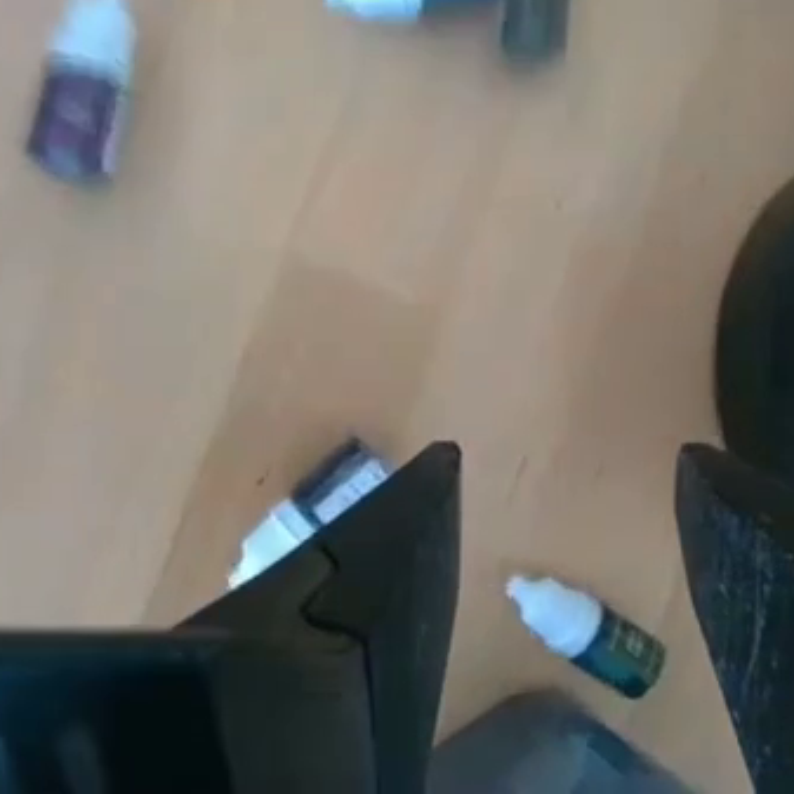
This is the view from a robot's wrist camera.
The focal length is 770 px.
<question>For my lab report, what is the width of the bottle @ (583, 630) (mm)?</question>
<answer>17 millimeters</answer>
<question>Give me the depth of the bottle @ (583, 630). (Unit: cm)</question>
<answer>21.1 centimeters</answer>
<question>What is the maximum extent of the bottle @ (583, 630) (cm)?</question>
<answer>5.0 centimeters</answer>
